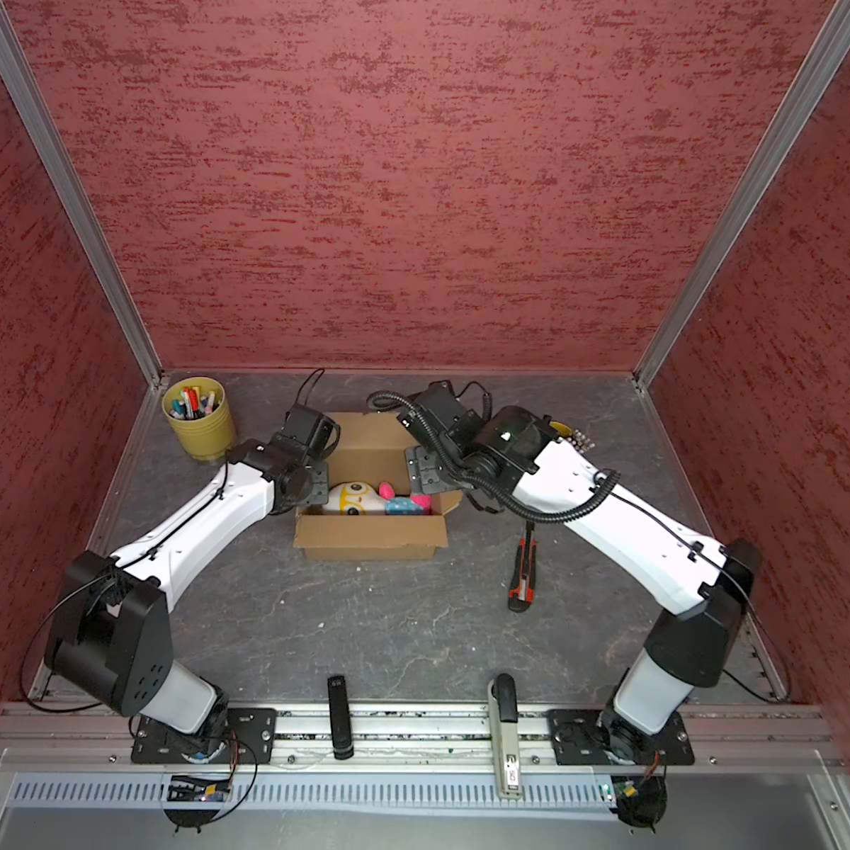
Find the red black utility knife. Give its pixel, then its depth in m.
(523, 589), 0.893 m
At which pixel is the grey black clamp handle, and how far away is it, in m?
(503, 703), 0.743 m
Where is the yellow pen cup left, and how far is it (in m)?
(197, 407), 1.007 m
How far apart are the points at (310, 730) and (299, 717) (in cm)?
2.6
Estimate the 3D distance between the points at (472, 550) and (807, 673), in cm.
54.3
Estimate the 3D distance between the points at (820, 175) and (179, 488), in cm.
121.7
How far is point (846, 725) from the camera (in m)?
0.739
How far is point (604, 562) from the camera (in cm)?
93.9
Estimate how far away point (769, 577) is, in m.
0.880
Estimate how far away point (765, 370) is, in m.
0.893
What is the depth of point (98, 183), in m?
0.913
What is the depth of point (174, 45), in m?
0.750
